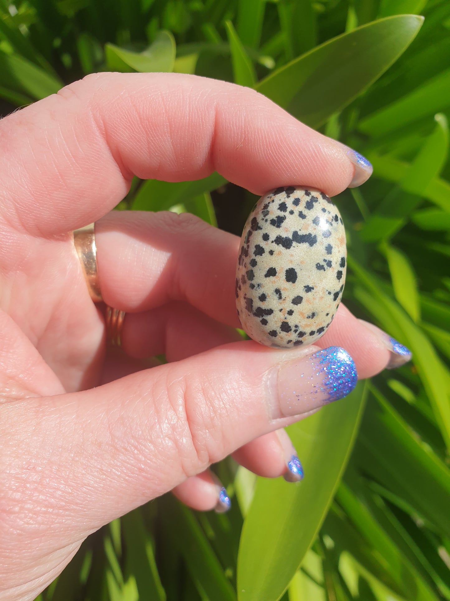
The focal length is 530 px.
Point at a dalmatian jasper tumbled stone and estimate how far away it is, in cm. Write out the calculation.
Position in the image: (291, 267)
Endpoints: (279, 346), (302, 188)
Span in pixels = √((302 − 279)² + (346 − 188)²) = 160 px
Real span ≈ 3.0 cm
Depth = focal length × real span ÷ span in pixels = 530 × 3.0 ÷ 160 = 9.9 cm
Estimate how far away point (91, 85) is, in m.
0.106
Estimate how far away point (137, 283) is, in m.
0.128
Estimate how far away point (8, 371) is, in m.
0.101
